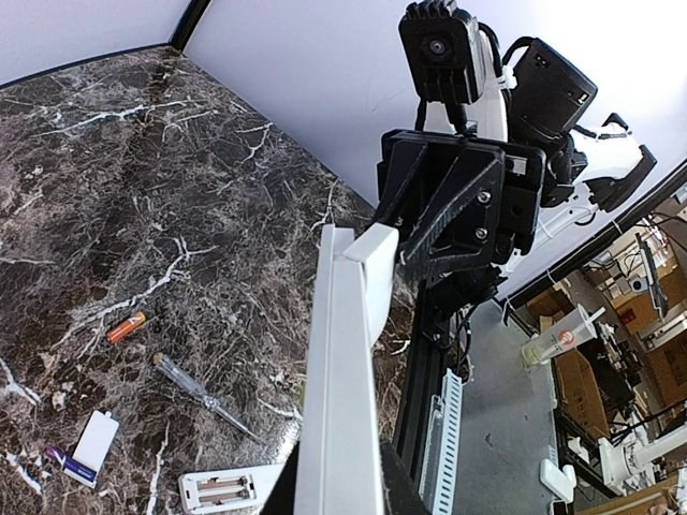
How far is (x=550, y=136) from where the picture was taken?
222 millimetres

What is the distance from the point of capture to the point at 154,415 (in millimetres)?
272

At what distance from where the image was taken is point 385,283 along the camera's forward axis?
147 millimetres

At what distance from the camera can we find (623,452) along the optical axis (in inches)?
27.50

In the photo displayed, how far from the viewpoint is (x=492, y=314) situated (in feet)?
2.62

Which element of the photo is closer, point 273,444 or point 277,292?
point 273,444

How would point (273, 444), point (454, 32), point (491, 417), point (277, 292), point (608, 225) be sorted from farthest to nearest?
point (608, 225) → point (491, 417) → point (277, 292) → point (273, 444) → point (454, 32)

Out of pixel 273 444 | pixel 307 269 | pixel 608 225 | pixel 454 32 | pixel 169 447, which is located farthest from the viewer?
pixel 608 225

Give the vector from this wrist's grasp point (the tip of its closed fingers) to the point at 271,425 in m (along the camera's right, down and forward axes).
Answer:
(-0.065, 0.111, 0.245)

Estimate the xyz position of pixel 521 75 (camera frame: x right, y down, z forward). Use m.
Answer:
(0.128, -0.126, 0.210)

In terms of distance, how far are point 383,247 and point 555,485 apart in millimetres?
742

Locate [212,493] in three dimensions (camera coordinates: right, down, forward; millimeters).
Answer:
(-101, 192, 249)

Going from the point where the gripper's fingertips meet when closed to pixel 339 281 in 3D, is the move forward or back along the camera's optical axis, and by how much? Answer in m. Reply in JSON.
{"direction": "forward", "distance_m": 0.020}

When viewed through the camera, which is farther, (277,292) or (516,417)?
(516,417)

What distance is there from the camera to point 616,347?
293.5 cm

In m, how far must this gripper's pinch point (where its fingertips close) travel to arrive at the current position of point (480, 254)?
0.14

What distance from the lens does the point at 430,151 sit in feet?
0.62

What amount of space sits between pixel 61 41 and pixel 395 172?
0.59 m

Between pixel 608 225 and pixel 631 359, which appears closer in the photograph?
pixel 608 225

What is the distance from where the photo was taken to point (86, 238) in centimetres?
31.9

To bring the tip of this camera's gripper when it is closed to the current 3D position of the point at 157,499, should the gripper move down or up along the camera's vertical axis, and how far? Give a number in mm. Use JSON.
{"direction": "down", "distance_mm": 139}

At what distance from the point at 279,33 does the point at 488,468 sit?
0.89 meters

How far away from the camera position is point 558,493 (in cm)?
54.1

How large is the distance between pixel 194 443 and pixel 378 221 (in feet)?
0.84

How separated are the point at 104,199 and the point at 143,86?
27.2cm

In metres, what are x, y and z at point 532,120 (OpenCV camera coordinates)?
(0.137, -0.095, 0.217)

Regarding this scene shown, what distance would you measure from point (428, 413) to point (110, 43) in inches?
32.38
